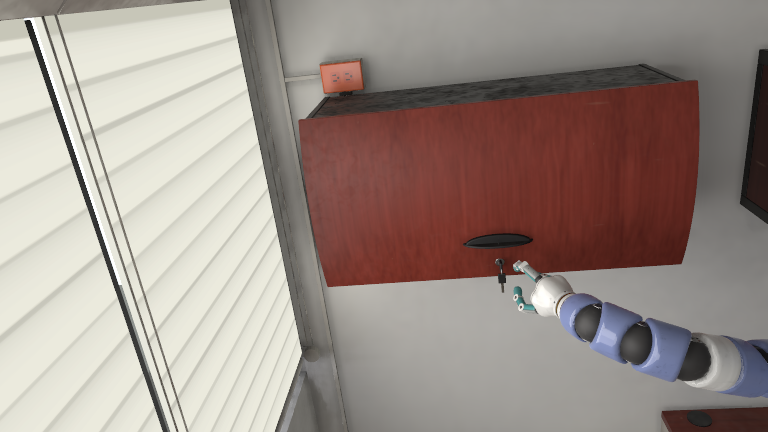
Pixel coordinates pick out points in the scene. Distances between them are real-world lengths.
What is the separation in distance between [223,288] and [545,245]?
2.451 ft

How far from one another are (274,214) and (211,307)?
0.552 m

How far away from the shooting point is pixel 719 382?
0.950m

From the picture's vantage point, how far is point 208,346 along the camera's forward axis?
118.7 cm

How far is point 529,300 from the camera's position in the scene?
1775mm

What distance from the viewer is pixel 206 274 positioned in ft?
3.953

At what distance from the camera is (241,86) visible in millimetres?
1505

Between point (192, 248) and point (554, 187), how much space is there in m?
0.782

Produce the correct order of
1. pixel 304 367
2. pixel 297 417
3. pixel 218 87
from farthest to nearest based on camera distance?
pixel 304 367 → pixel 297 417 → pixel 218 87

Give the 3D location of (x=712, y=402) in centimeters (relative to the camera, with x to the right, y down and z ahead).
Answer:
(107.7, 61.1, 186.7)

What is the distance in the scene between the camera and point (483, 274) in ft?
4.584

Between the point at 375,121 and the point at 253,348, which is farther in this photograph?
the point at 253,348

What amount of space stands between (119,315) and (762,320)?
5.876ft

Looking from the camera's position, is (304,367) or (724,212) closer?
(724,212)

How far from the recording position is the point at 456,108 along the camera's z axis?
49.08 inches

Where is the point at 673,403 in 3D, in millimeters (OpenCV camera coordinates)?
(956, 619, 1881)

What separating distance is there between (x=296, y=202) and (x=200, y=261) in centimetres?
55.7

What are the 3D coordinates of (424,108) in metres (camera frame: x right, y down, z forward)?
(0.089, -0.237, 1.255)

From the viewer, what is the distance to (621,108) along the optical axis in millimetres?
1209

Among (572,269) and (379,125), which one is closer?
(379,125)

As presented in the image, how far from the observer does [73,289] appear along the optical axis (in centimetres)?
78.3

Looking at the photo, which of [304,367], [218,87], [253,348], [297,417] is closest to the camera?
[218,87]

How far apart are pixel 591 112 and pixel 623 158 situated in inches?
4.80
